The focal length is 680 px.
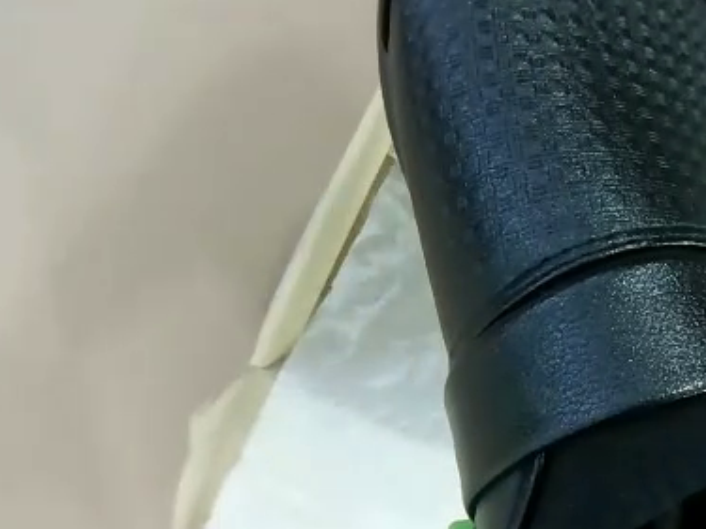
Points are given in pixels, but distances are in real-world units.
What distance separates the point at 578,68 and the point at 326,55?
0.27 meters

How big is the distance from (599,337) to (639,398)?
1.0 centimetres

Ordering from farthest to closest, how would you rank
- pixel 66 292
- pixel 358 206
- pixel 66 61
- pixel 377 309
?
pixel 66 292 → pixel 66 61 → pixel 377 309 → pixel 358 206

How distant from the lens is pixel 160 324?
1.299ft

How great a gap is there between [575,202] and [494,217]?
0.51 inches

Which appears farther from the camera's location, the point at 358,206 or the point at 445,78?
the point at 358,206

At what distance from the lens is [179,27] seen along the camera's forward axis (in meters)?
0.35

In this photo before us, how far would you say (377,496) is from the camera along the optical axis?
313 mm

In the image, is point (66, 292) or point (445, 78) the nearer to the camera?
point (445, 78)

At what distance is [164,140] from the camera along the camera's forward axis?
0.37 meters

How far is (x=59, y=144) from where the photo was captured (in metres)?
0.38

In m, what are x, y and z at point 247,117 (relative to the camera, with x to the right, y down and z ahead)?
(-0.058, -0.079, 0.363)

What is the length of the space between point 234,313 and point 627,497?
1.063 ft

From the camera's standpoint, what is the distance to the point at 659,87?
10.3 cm

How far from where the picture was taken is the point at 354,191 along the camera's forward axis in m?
0.25

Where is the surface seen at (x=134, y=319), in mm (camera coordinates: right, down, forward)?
(-131, 30, 397)

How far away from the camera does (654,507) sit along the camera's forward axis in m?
0.08
